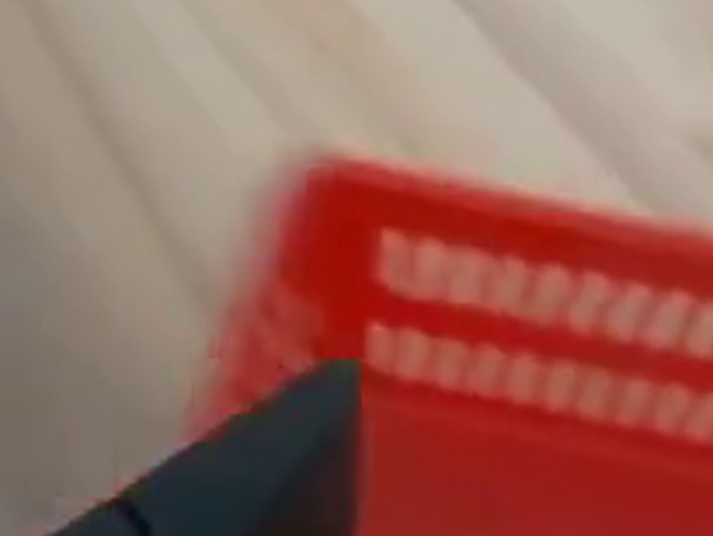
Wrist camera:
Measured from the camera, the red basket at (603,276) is 18.4 centimetres away.
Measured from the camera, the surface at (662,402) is 20.5 centimetres away.
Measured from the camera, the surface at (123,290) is 23.4 centimetres away.
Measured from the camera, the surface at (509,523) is 20.8 centimetres away.
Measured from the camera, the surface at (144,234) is 24.1 centimetres away.
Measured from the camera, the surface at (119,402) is 22.2 centimetres away.
